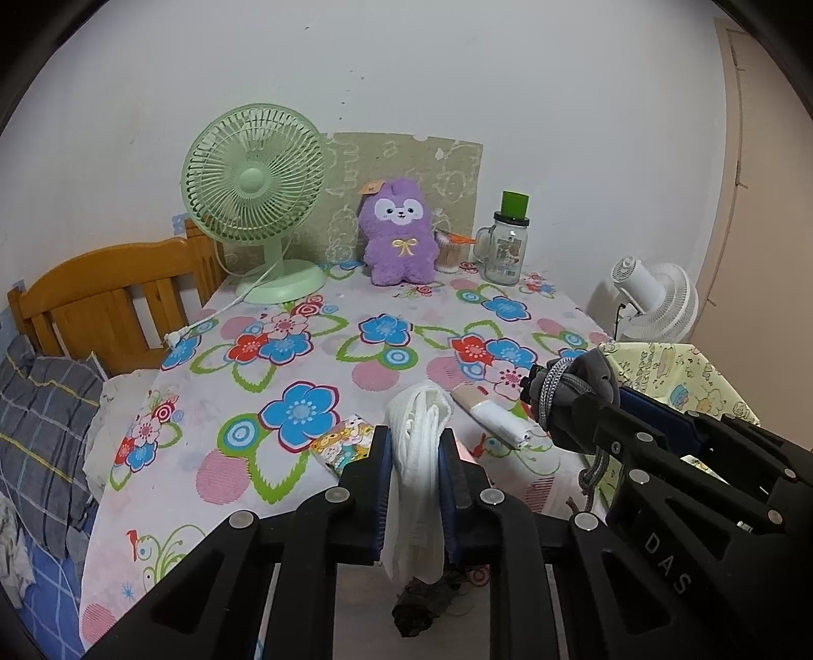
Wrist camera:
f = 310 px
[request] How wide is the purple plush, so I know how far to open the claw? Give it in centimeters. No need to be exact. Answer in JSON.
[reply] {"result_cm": 12}
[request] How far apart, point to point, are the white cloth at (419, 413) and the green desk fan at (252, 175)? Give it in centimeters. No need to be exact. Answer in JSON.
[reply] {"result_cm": 39}
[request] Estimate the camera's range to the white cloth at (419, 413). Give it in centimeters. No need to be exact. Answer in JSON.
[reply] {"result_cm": 11}
